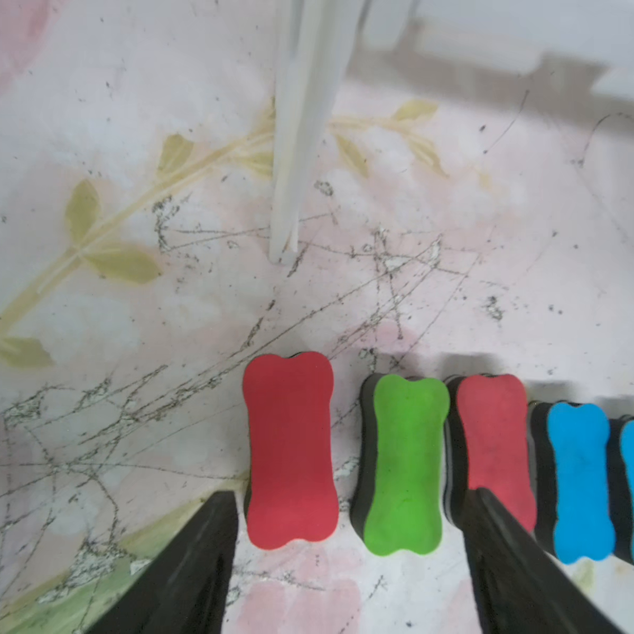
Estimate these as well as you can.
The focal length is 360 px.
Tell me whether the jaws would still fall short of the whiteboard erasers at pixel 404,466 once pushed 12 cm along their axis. No
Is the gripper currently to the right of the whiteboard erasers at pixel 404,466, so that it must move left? No
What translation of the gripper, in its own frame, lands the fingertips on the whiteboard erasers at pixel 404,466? Right by 2.4 cm, down by 4.0 cm, forward by 4.7 cm
